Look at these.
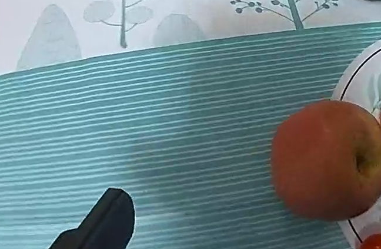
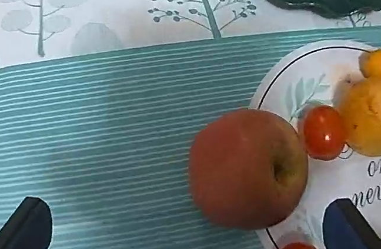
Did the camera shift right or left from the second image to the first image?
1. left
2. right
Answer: 1
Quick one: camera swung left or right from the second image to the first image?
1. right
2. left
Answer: 2
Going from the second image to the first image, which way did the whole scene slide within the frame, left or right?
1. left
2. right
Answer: 2
